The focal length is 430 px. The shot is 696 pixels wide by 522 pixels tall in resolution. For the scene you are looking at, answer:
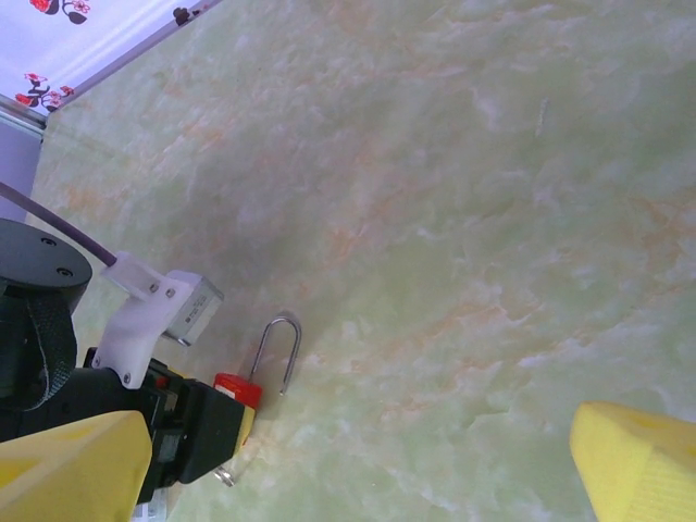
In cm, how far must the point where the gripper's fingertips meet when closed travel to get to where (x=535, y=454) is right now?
18.5

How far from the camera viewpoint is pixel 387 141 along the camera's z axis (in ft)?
1.11

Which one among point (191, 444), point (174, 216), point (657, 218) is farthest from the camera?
point (174, 216)

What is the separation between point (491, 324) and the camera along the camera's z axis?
26.1cm

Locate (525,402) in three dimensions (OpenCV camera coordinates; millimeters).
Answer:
(100, 81, 240)

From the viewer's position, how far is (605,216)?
243 millimetres

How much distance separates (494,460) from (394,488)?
0.220ft

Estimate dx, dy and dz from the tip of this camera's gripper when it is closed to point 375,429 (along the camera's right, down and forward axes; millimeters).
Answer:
(15, 75, 189)

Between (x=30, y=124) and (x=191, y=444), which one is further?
(x=30, y=124)

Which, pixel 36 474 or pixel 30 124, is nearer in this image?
pixel 36 474

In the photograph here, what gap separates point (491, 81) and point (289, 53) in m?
0.22

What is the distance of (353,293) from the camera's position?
1.042 ft

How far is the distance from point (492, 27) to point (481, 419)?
27.7 cm

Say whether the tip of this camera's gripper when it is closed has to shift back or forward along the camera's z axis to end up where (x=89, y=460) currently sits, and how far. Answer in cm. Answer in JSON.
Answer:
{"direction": "back", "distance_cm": 1.8}

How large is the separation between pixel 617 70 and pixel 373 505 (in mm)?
314

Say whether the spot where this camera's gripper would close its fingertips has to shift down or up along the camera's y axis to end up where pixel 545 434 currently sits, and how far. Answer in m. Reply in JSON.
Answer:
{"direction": "down", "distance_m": 0.059}

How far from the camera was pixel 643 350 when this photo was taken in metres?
0.22

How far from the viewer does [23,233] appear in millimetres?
195

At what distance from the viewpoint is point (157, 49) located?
1.901ft

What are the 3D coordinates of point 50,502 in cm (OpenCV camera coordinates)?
(-4.7, 3.8, 6.6)

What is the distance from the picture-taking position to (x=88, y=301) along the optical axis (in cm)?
50.4

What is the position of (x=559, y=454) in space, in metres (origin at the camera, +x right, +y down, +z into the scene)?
(0.112, 0.103, 0.226)

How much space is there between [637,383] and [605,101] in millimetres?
168

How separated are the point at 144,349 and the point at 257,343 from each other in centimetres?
11.8

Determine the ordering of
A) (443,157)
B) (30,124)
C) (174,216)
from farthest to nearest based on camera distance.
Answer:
1. (30,124)
2. (174,216)
3. (443,157)

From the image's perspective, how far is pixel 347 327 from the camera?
1.026ft

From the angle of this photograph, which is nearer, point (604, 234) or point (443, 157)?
point (604, 234)
